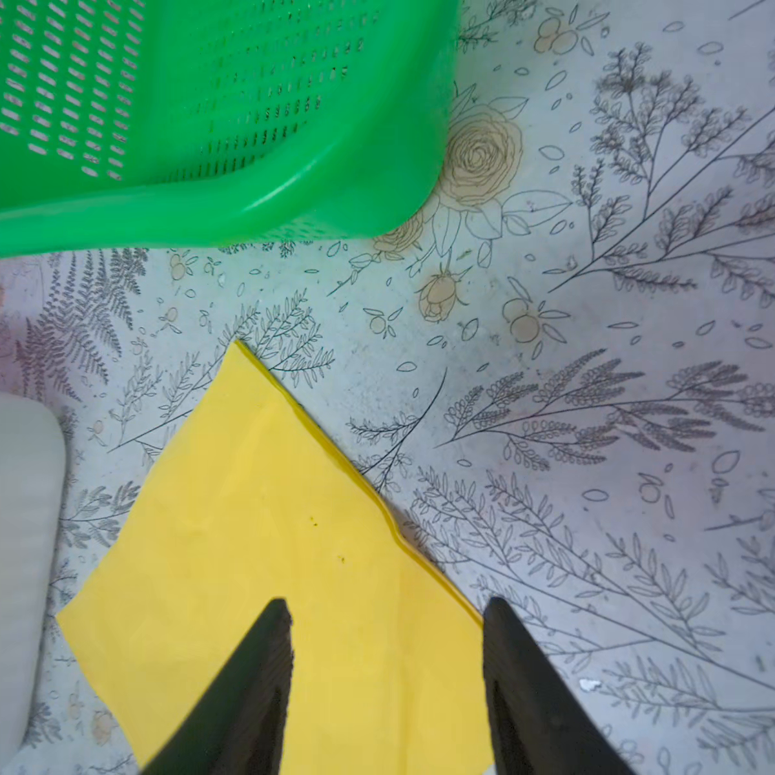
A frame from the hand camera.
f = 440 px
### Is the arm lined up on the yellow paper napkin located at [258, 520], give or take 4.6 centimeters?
No

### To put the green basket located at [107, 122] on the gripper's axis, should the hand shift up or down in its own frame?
Up

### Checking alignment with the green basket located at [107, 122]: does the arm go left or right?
Left

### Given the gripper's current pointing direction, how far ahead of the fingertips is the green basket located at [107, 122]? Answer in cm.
Around 23.0 centimeters

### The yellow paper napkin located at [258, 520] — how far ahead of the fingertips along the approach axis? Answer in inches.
Around 3.9 inches

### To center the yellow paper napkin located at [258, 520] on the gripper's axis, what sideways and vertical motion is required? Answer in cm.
6.0 centimeters left, 6.6 centimeters down

